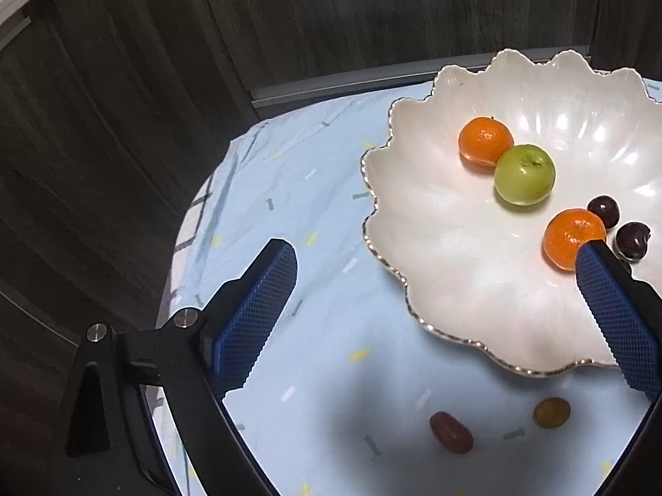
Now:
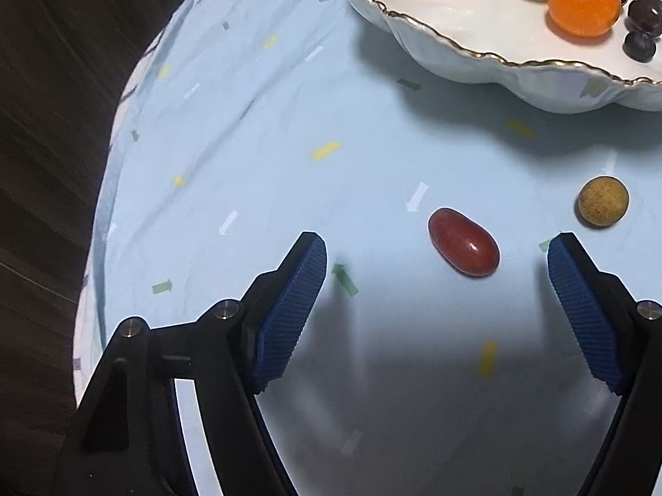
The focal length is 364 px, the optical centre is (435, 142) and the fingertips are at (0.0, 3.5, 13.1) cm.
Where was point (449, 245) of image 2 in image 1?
[441, 433]
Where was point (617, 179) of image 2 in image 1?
[564, 400]
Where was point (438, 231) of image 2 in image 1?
[435, 425]
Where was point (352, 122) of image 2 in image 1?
[379, 336]
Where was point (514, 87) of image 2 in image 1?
[494, 355]
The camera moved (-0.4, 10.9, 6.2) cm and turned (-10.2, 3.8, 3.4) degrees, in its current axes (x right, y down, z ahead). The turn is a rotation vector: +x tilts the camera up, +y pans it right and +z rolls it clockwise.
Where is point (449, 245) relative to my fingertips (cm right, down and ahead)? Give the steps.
Same point in image 1: (441, 433)
Lens distortion: too large to triangulate
Depth by eye ≈ 14.0 cm
Right of the camera ≈ 0.6 cm
Down from the camera ≈ 4.1 cm
From the fingertips = (right, down, depth) − fingertips = (0.6, 4.1, 14.0) − (0.0, 3.5, 13.1) = (0.6, 0.6, 0.9) cm
If I closed now, would that point be between the fingertips? maybe
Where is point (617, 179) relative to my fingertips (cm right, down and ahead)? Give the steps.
Same point in image 1: (564, 400)
Lens distortion: too large to triangulate
Depth by eye ≈ 14.7 cm
Right of the camera ≈ 8.1 cm
Down from the camera ≈ 1.7 cm
From the fingertips = (right, down, depth) − fingertips = (8.1, 1.7, 14.7) − (0.0, 3.5, 13.1) = (8.1, -1.8, 1.6) cm
If I closed now, would that point be between the fingertips? no
